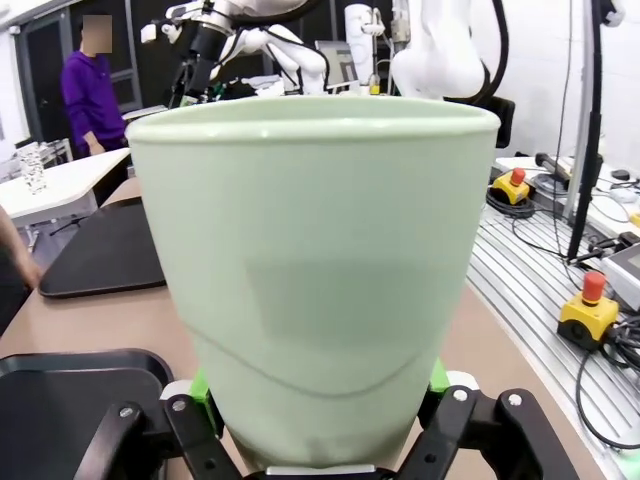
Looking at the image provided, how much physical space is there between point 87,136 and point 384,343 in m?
2.251

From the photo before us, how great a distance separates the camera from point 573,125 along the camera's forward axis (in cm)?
216.3

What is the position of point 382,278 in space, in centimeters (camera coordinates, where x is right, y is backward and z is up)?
(1.1, -6.2, -0.5)

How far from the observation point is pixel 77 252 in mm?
519

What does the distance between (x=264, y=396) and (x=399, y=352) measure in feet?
0.107

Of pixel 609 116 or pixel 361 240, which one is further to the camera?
pixel 609 116

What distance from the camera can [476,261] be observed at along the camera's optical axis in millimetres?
678

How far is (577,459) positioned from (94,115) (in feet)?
7.886

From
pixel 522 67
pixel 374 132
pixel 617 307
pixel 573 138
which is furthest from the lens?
pixel 522 67

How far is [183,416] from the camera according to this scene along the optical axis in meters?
0.091

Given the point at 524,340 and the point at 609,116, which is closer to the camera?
the point at 524,340

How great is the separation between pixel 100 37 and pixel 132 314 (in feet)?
7.322

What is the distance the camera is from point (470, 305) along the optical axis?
36.5 cm

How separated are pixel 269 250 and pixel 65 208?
43.50 inches

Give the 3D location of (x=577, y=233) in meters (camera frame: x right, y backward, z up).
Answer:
(0.473, -0.542, 0.025)

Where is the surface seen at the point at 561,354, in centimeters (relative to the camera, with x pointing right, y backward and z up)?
(36.5, -44.1, -16.1)

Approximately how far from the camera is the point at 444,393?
0.331 feet

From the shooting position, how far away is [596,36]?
37.7 centimetres

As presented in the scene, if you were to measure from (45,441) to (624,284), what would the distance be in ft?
2.781

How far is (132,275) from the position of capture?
0.449m

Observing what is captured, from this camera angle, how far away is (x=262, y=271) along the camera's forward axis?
0.198 feet

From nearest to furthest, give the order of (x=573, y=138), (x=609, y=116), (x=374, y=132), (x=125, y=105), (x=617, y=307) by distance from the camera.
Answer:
1. (x=374, y=132)
2. (x=617, y=307)
3. (x=609, y=116)
4. (x=573, y=138)
5. (x=125, y=105)

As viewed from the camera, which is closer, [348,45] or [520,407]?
[520,407]
